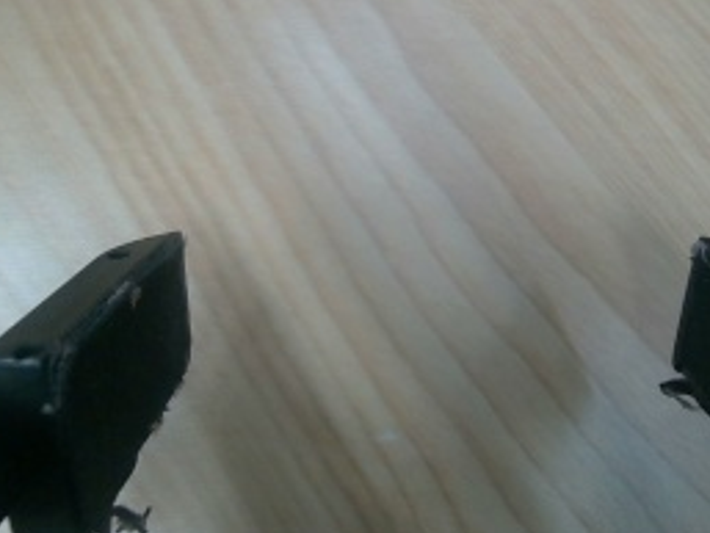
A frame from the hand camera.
[INFO] distance camera to the point at (283, 280): 11.8 cm
[INFO] the point at (617, 28) camera depth: 13.7 cm
[INFO] the point at (321, 225) camera depth: 12.1 cm
[INFO] the point at (567, 526) distance to camera: 11.1 cm
